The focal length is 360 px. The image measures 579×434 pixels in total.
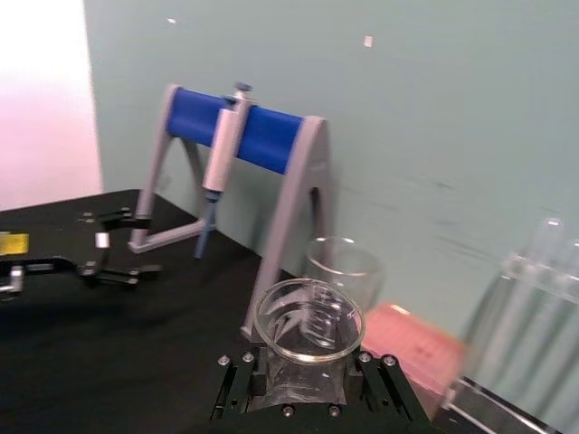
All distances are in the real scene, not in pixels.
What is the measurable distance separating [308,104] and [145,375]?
39.4cm

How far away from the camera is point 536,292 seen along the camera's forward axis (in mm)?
359

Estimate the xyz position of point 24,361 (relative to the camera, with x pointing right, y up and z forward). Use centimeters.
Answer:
(-27.9, -15.3, 37.5)

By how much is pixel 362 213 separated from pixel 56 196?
3.032 ft

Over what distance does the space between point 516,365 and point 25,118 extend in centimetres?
111.0

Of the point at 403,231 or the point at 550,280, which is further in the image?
the point at 403,231

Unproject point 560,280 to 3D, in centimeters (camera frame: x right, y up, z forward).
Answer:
(23.9, -5.6, 30.8)

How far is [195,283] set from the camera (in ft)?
1.776

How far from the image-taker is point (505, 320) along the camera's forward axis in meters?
0.386

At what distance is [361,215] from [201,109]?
0.890 feet

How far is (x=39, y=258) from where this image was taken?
340 millimetres

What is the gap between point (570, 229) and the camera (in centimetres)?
33.1

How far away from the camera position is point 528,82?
1.071ft

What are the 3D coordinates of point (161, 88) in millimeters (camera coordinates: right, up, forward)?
(-262, 269, 739)

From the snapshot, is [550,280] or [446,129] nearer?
[550,280]

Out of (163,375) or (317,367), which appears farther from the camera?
(163,375)

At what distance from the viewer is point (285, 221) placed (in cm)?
40.8

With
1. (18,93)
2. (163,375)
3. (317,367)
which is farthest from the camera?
(18,93)

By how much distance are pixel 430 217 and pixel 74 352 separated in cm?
43.4

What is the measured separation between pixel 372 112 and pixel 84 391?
1.442 feet

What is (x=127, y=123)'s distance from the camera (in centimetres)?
88.0

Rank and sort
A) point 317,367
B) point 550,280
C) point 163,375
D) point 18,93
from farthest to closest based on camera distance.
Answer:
point 18,93 > point 163,375 > point 550,280 > point 317,367

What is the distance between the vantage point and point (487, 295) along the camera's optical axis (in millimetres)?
397
